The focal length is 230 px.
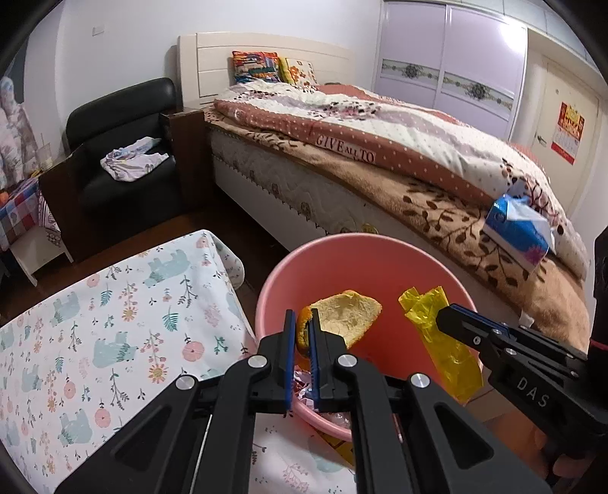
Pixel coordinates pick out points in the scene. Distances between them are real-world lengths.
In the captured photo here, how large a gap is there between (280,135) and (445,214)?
1.767 ft

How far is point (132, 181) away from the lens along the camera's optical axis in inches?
32.00

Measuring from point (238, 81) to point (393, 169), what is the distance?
147.0 cm

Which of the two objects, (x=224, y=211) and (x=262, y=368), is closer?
(x=262, y=368)

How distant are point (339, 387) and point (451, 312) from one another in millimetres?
111

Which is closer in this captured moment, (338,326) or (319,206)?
(338,326)

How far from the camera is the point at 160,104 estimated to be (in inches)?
41.45

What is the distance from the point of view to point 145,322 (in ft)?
0.66

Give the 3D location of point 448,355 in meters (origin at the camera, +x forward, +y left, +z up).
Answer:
(0.136, -0.106, -0.071)

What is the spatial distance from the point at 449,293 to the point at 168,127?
1206mm

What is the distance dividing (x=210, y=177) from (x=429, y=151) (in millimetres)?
1066

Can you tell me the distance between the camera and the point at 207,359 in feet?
0.61

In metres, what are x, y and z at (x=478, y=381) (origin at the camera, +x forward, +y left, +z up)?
(0.116, -0.127, -0.089)

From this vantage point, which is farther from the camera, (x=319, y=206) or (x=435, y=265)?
(x=319, y=206)

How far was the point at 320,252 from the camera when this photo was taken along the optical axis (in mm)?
258

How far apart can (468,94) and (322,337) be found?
2748mm

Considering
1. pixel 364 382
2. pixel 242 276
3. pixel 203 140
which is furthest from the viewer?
pixel 203 140

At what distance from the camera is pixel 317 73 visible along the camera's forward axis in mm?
1640

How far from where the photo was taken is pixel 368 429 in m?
0.05

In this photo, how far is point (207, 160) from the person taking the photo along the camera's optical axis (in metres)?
1.06

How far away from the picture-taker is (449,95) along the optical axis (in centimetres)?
165.5

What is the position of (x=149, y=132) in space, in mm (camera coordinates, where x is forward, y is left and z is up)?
(1048, 928, 762)

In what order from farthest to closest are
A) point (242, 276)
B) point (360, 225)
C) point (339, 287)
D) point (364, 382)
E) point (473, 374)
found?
point (360, 225) → point (242, 276) → point (339, 287) → point (473, 374) → point (364, 382)
